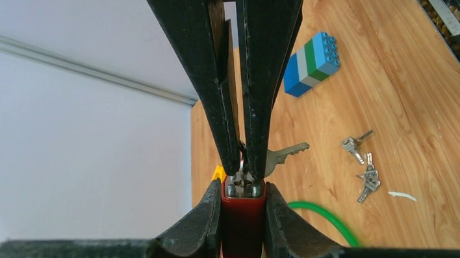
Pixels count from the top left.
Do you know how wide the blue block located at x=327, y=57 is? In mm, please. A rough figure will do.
The breadth of the blue block located at x=327, y=57 is about 35 mm.
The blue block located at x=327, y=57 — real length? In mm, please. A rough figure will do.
At full length, the blue block located at x=327, y=57 measures close to 68 mm.
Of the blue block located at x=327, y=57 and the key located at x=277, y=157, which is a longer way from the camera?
Between the blue block located at x=327, y=57 and the key located at x=277, y=157, the object deeper in the scene is the blue block.
